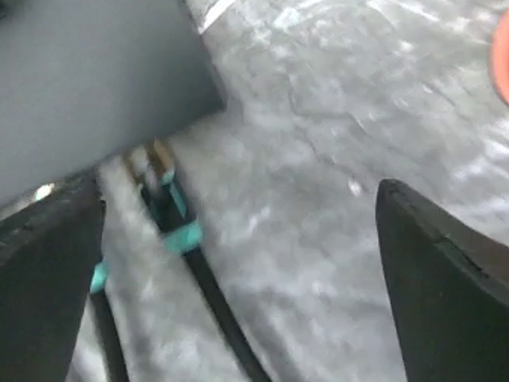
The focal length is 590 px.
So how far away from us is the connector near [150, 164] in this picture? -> 7 inches
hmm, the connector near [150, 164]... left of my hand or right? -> Left
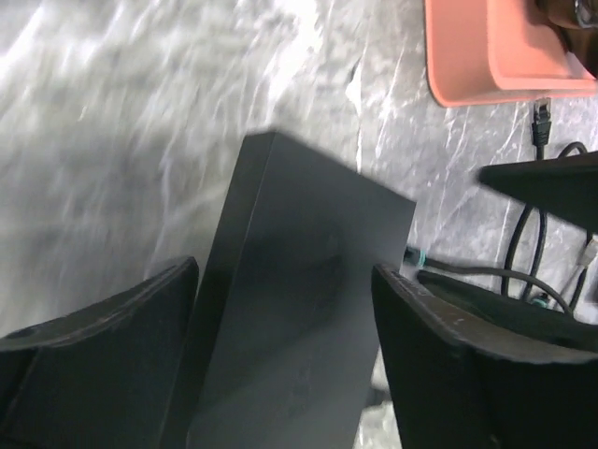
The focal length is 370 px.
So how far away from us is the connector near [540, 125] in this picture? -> 13 inches
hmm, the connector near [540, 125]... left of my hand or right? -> Right
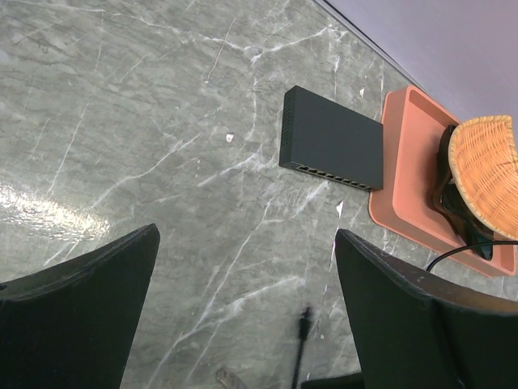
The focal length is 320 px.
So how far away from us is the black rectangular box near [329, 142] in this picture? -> 16 inches
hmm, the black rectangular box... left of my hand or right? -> Right
